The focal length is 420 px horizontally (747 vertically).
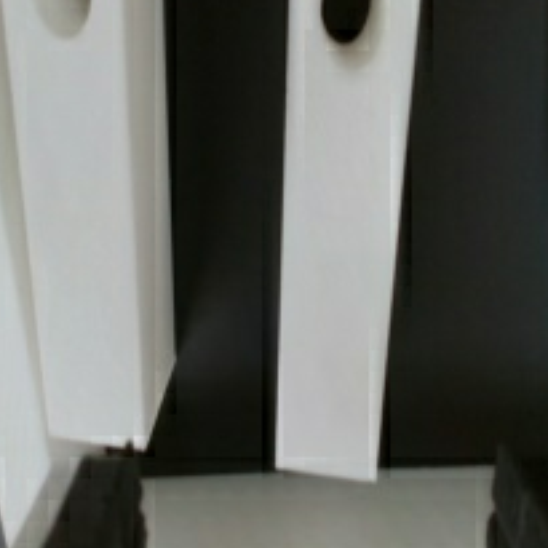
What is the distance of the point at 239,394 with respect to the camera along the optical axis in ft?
0.522

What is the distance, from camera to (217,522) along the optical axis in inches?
6.10

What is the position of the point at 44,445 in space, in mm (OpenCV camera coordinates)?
(-72, 30, 136)

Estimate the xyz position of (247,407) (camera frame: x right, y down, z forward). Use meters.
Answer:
(-0.010, 0.028, 0.160)

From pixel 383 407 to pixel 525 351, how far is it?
1.96 inches

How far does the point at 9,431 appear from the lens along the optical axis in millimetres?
136

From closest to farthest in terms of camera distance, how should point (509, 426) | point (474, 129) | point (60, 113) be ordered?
point (60, 113) → point (474, 129) → point (509, 426)

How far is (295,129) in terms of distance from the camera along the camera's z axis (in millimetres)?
106

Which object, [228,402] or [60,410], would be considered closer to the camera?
[60,410]

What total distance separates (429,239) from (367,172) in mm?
45

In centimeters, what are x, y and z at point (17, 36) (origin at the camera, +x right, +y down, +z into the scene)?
(-6.4, -3.3, 10.7)

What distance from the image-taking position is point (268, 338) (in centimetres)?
15.3

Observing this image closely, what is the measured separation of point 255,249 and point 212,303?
0.064 feet

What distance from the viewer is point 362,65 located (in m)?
0.102

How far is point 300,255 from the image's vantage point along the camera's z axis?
4.46 inches

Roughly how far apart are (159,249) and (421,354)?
93 mm

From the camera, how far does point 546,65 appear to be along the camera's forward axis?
125 millimetres

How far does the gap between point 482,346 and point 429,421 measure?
0.080 ft

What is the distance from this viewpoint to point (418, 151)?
134mm

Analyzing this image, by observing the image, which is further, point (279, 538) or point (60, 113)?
point (279, 538)

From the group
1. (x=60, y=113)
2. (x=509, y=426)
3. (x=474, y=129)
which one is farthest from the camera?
(x=509, y=426)

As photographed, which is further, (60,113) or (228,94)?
(228,94)

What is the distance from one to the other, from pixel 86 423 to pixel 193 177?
54 mm
